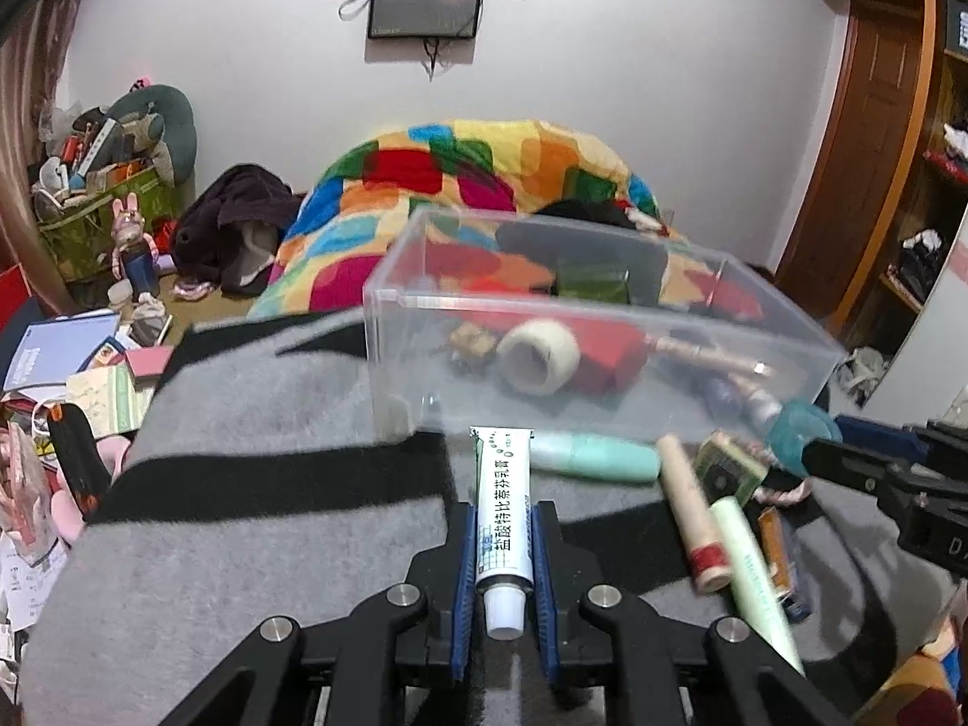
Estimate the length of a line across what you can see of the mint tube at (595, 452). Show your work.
True size ≈ 2.1 cm
Opposite edges: (592, 480), (598, 435)
Size in the image = √((598 − 592)² + (480 − 435)²) = 45 px
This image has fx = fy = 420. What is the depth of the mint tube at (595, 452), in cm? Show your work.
Distance from the camera = focal length × true size ÷ size in the image = 420 × 2.1 ÷ 45 = 19.6 cm
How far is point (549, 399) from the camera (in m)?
0.192
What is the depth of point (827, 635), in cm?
12.3
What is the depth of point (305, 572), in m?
0.134
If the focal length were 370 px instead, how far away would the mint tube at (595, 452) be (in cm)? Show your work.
Distance from the camera = focal length × true size ÷ size in the image = 370 × 2.1 ÷ 45 = 17.3 cm
